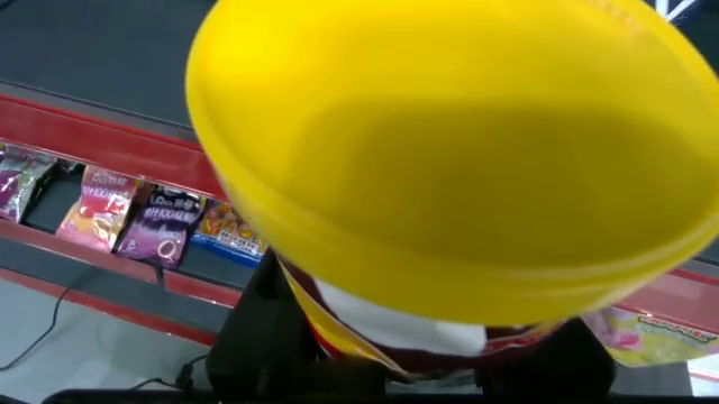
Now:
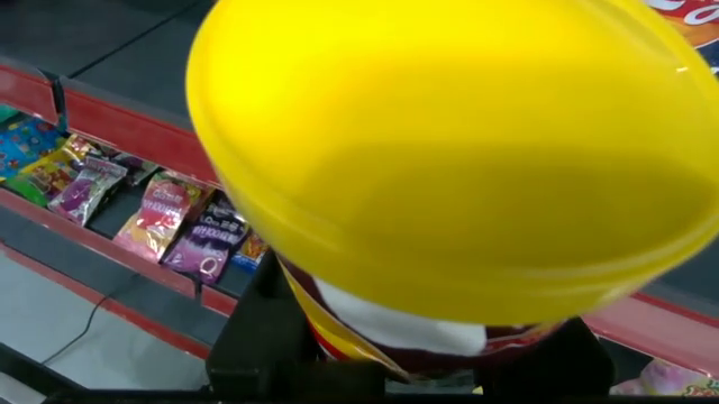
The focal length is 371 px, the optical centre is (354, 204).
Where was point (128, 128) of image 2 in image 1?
[17, 118]
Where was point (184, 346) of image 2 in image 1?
[161, 327]
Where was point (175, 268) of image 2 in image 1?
[131, 256]
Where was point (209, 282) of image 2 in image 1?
[170, 265]
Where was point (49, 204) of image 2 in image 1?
out of view
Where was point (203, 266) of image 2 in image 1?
[161, 250]
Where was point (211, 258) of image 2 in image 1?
[169, 241]
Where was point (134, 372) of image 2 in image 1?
[110, 356]
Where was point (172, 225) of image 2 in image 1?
[120, 210]
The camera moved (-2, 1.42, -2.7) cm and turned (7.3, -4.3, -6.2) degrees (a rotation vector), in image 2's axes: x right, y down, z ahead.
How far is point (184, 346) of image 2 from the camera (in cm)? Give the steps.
Same point in image 1: (161, 327)
Lens distortion: small
Without the rotation = (161, 327) rotated by (-7.3, 4.3, 6.2) degrees = (172, 355)
Parallax in x = 172 − 184 = -12 px
Pixels from centre = 172 − 354 = -182 px
Depth = (focal length × move right − pixels from centre × move ahead) / parallax = (371 × (-2) − (-182) × (-2.7)) / (-12) = (-742 − 491.4) / (-12) = -1233.4 / (-12) = 102.8 cm
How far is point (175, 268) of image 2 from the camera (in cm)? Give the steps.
Same point in image 1: (131, 256)
Lens distortion: small
Without the rotation = (131, 256) rotated by (-7.3, 4.3, 6.2) degrees = (156, 279)
Parallax in x = 156 − 175 = -19 px
Pixels from centre = 156 − 354 = -198 px
Depth = (focal length × move right − pixels from centre × move ahead) / parallax = (371 × (-2) − (-198) × (-2.7)) / (-19) = (-742 − 534.6) / (-19) = -1276.6 / (-19) = 67.2 cm
